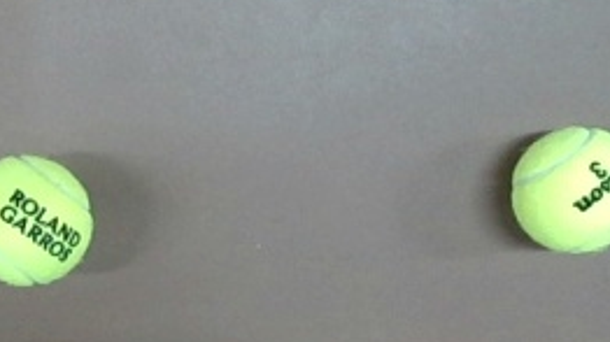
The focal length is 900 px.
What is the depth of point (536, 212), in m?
0.478
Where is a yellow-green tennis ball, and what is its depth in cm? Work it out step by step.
Pixel: (22, 212)
Opposite edges: (25, 157), (25, 285)
Apparent size = 285 − 157 = 128 px
Real size ≈ 6.5 cm
Depth = focal length × real size ÷ apparent size = 900 × 6.5 ÷ 128 = 45.7 cm
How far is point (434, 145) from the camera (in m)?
0.512
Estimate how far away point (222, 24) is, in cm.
48.7
